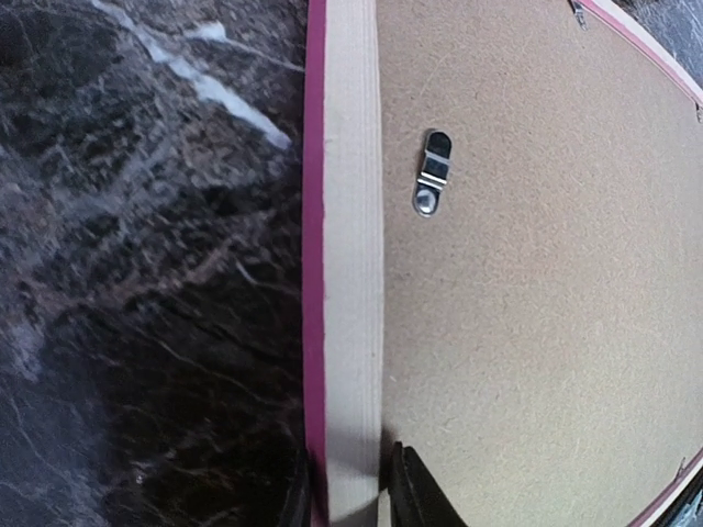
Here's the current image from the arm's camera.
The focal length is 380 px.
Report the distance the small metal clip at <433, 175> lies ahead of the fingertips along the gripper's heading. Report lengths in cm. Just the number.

4.5

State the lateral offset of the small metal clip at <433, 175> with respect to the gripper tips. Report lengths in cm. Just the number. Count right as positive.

2.4

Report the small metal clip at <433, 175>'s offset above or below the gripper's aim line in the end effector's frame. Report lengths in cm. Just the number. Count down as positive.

-6.8

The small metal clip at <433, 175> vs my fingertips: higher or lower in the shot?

higher

